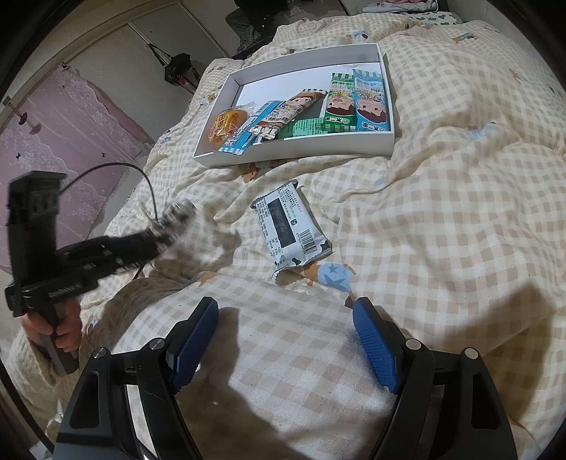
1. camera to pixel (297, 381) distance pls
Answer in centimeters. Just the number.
8
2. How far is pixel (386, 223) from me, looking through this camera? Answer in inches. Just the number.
5
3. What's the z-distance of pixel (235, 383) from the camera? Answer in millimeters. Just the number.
80
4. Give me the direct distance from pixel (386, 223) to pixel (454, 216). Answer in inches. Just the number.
2
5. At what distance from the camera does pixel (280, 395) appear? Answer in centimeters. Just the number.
7
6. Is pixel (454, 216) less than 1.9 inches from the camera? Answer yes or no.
No
